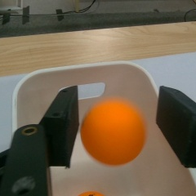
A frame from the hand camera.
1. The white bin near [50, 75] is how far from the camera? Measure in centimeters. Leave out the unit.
13
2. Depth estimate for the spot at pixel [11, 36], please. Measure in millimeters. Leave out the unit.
1299
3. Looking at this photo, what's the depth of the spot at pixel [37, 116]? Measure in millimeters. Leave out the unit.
157
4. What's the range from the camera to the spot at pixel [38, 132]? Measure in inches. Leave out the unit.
3
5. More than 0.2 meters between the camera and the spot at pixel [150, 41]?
yes
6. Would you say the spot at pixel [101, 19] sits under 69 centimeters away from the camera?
no
